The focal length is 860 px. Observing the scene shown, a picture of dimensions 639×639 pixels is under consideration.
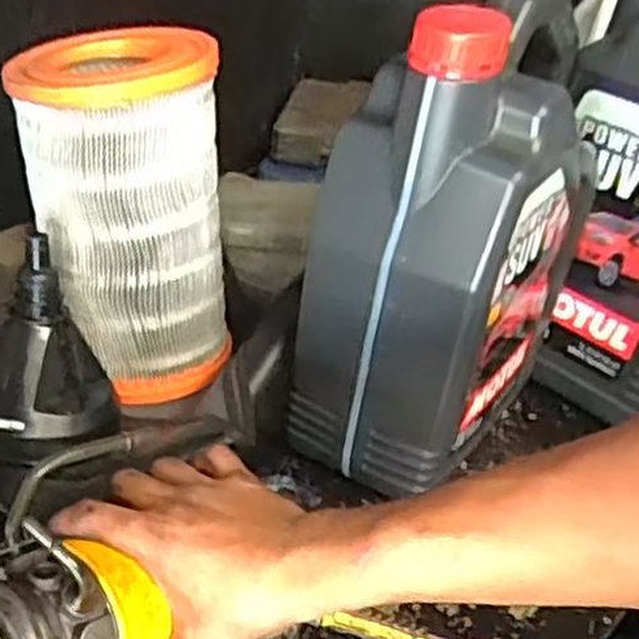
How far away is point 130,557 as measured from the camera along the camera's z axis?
1.447ft

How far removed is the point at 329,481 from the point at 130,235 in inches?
10.21

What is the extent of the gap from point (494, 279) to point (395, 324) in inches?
2.72

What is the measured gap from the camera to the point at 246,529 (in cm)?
43.9

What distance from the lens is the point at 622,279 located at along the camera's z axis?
77.7 cm

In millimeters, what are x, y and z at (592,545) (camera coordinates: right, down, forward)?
(119, 101, 396)

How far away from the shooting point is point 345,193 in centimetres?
62.6

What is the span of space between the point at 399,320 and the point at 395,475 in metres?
0.142

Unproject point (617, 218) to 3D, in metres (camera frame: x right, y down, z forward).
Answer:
(0.227, -0.070, 0.768)

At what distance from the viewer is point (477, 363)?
65.4cm

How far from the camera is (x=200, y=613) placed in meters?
0.429

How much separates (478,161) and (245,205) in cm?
41.3

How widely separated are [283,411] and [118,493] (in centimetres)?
25.1

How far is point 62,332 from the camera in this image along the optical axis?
0.652 metres

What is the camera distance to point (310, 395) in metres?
0.711

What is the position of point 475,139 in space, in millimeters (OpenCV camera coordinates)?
(89, -103, 590)

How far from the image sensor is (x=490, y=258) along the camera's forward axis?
1.960 ft
